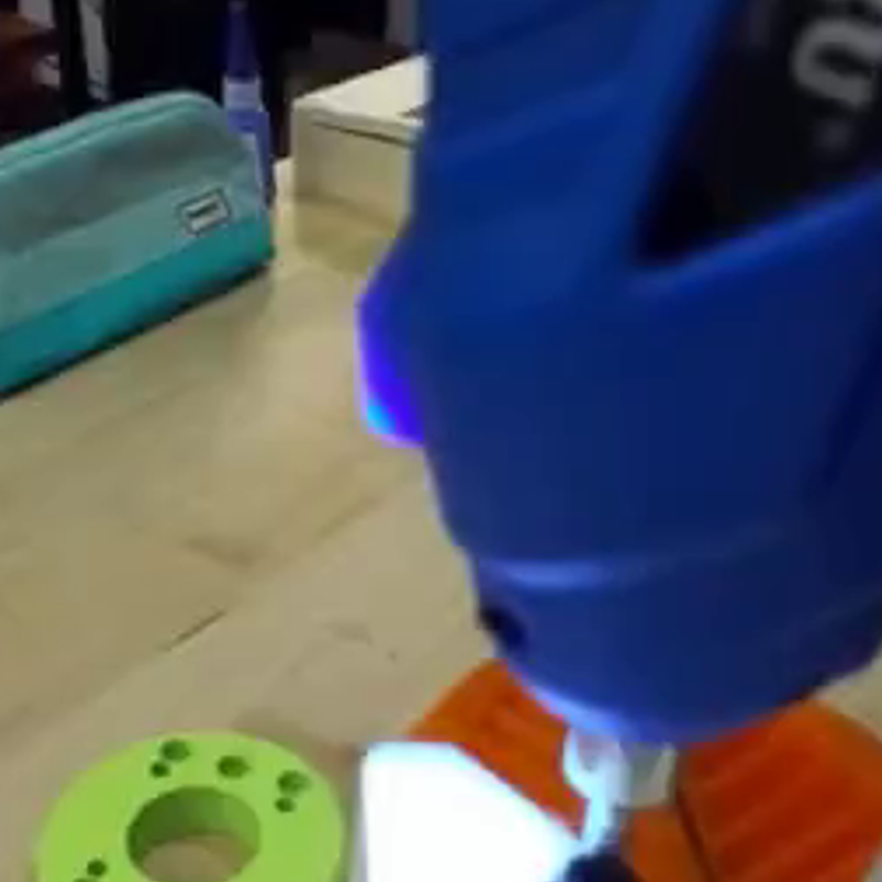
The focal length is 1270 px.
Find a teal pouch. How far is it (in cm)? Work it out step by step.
Position in the image: (89, 225)
Endpoints: (11, 143), (107, 342)
Apparent span = sqrt((107 - 11)^2 + (342 - 143)^2) = 221 px
True span ≈ 10.2 cm
Depth = focal length * true span / apparent span = 1270 * 10.2 / 221 = 58.6 cm
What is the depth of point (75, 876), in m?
0.351
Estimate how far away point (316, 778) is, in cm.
37.8
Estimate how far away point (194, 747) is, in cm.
38.9
